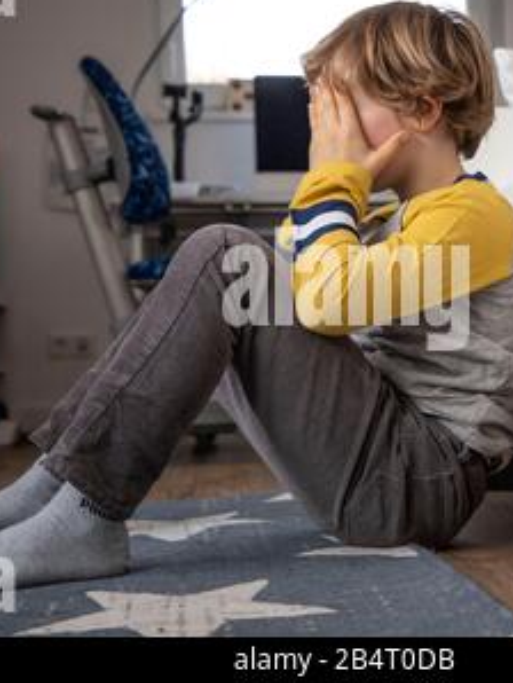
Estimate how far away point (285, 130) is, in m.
2.777
